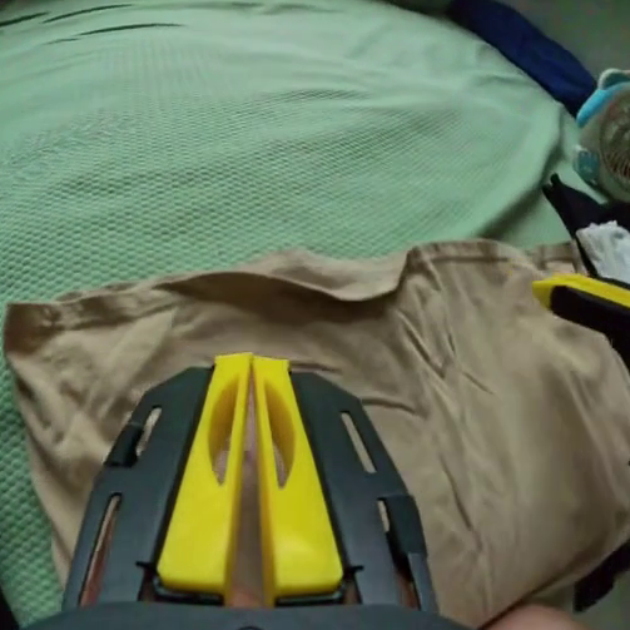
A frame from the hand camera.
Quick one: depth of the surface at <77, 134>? about 28.3cm
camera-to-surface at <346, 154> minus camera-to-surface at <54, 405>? about 19.4cm
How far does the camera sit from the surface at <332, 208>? about 31.2cm
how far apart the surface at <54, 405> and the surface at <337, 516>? about 18.7cm
